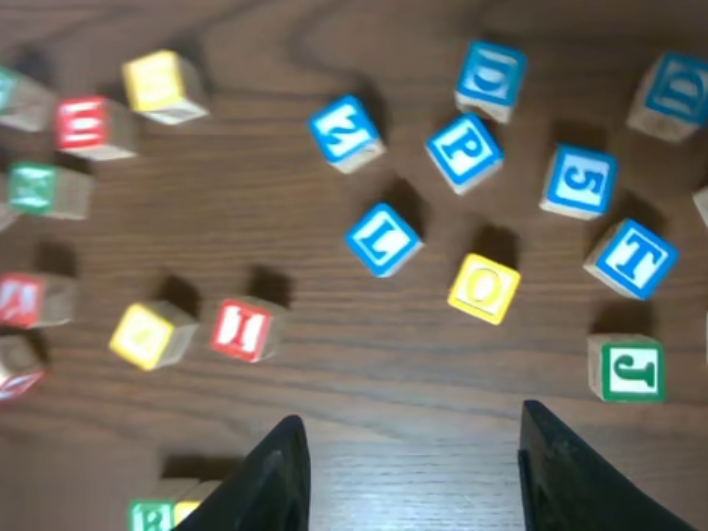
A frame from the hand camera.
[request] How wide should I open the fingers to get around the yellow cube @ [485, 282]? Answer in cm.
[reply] Around 3.0 cm across.
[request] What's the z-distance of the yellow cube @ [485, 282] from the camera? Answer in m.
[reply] Roughly 0.256 m from the viewpoint.
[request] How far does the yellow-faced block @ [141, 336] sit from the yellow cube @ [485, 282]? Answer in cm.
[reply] 20.1 cm
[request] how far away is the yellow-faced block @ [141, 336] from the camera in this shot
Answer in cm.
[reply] Roughly 28.7 cm.
